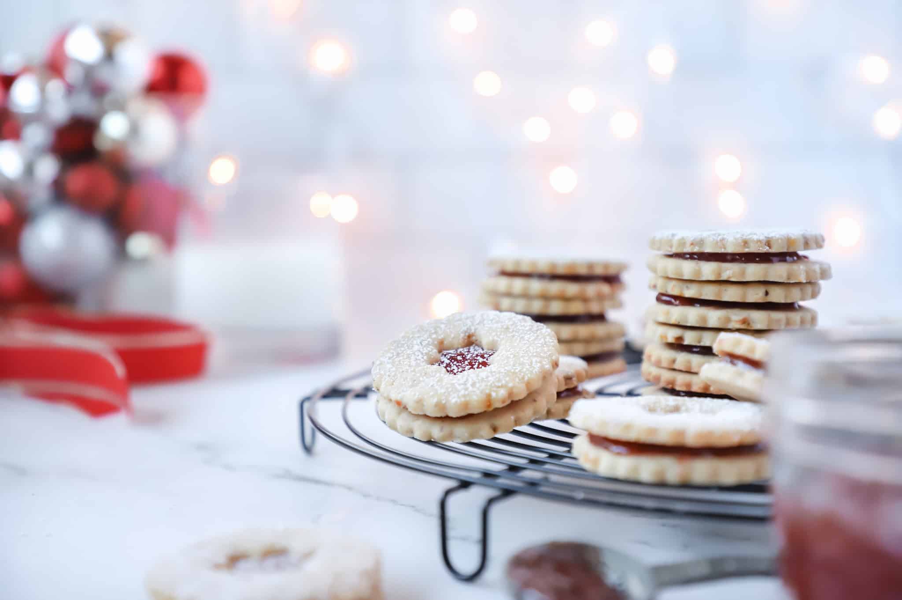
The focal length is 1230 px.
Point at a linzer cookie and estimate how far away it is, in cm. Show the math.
Pixel: (671, 440)
Endpoints: (570, 422), (765, 448)
Size in pixels = sqrt((765 - 570)^2 + (448 - 422)^2) = 197 px
Real size ≈ 6.4 cm
Depth = focal length * real size / size in pixels = 1230 * 6.4 / 197 = 40.0 cm
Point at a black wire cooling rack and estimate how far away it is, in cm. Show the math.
Pixel: (512, 464)
Endpoints: (299, 424), (768, 507)
Size in pixels = sqrt((768 - 299)^2 + (507 - 424)^2) = 476 px
Real size ≈ 17.6 cm
Depth = focal length * real size / size in pixels = 1230 * 17.6 / 476 = 45.5 cm
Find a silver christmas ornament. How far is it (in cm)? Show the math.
Pixel: (67, 248)
Endpoints: (19, 243), (116, 254)
Size in pixels = sqrt((116 - 19)^2 + (254 - 243)^2) = 98 px
Real size ≈ 5.6 cm
Depth = focal length * real size / size in pixels = 1230 * 5.6 / 98 = 70.3 cm
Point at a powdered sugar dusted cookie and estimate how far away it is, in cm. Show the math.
Pixel: (672, 463)
Endpoints: (573, 452), (769, 470)
Size in pixels = sqrt((769 - 573)^2 + (470 - 452)^2) = 197 px
Real size ≈ 6.4 cm
Depth = focal length * real size / size in pixels = 1230 * 6.4 / 197 = 40.0 cm
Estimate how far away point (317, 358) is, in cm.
79.8
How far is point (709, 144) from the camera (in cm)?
84.5
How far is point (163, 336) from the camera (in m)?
0.74
